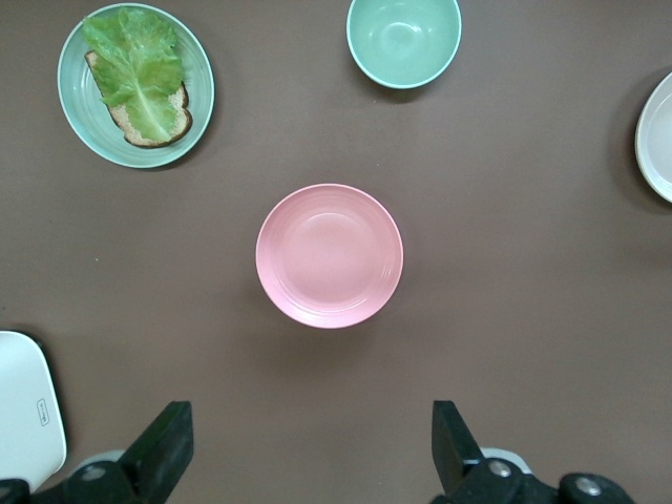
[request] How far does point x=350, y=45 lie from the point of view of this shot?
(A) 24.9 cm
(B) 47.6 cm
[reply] (B)
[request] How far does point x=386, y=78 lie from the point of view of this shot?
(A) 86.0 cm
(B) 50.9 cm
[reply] (B)
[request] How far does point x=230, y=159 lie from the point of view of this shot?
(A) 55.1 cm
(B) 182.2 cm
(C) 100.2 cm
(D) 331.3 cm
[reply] (A)
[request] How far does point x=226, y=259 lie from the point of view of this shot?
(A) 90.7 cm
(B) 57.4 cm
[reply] (B)
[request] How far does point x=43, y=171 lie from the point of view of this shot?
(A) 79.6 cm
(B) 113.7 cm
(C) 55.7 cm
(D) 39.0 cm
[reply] (C)
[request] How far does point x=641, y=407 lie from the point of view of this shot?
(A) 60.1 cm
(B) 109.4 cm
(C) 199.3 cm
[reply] (A)
